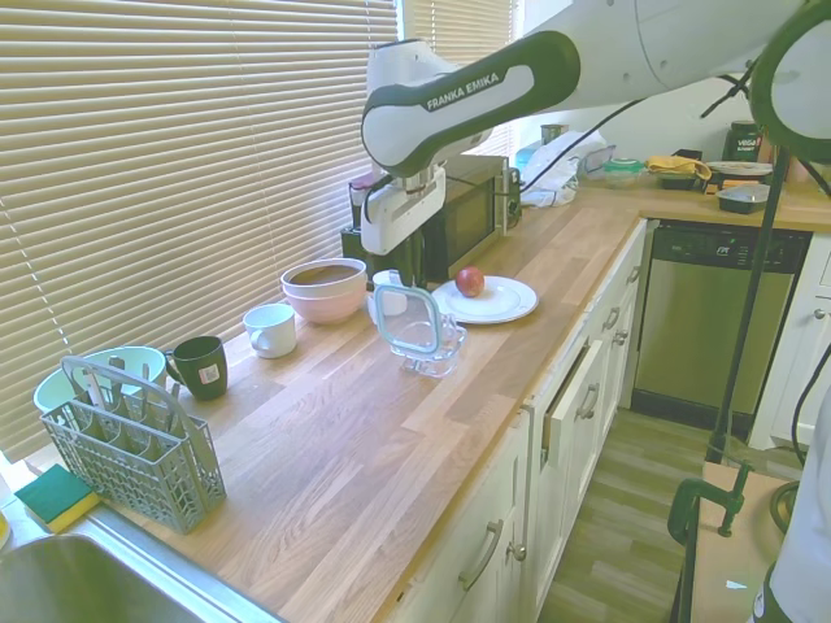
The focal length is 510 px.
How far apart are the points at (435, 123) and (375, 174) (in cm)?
21.3
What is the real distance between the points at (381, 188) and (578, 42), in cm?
31.9
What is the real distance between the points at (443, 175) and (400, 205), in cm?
12.2
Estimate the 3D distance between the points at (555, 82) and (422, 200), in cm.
34.6
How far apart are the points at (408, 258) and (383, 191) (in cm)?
13.3
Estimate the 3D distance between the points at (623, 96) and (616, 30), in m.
0.060
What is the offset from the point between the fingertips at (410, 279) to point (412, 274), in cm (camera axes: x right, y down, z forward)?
0.2, -0.7, -2.3
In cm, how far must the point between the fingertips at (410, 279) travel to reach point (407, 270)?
2.7
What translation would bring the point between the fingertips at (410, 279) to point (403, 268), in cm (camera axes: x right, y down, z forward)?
-1.2, -1.7, -2.3
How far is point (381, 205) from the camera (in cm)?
67.5
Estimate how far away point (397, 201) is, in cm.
70.4
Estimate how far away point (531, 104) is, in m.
0.460
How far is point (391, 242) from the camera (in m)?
0.715
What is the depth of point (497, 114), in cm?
47.8
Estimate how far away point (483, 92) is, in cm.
47.6
